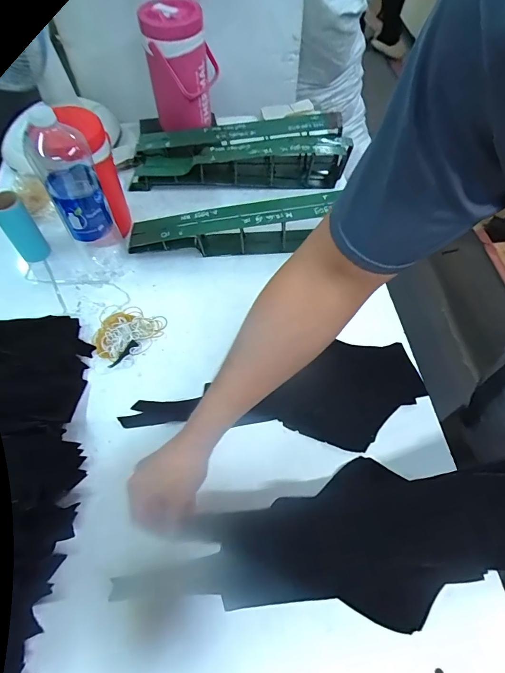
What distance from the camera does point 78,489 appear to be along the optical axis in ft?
1.821

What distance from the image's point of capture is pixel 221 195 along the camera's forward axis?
86.1 cm

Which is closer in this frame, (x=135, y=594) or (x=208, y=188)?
(x=135, y=594)

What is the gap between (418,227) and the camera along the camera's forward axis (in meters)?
0.266

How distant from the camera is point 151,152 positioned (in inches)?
35.10

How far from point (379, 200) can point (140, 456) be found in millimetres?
503

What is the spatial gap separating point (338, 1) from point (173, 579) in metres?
1.377

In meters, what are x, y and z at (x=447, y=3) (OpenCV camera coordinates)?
(0.095, -0.163, 0.182)

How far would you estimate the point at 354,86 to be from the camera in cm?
141.5

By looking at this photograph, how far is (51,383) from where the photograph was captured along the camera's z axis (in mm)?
627

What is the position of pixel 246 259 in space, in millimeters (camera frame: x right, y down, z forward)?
(-12, -160, 772)

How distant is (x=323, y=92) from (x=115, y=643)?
155.3 cm

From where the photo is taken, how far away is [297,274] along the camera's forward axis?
37.9cm

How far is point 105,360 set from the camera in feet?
2.152

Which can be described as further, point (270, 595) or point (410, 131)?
point (270, 595)

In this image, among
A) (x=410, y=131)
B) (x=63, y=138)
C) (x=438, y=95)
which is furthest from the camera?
(x=63, y=138)

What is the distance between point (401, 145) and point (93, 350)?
59.5 centimetres

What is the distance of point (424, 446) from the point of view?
1.908 feet

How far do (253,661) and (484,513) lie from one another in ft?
1.095

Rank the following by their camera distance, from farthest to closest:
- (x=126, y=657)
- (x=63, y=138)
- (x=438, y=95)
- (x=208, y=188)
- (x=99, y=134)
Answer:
(x=208, y=188), (x=99, y=134), (x=63, y=138), (x=126, y=657), (x=438, y=95)

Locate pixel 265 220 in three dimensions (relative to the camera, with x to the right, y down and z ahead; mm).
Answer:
(26, -227, 727)

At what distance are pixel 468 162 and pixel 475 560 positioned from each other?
1.487 feet

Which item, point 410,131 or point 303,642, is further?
point 303,642
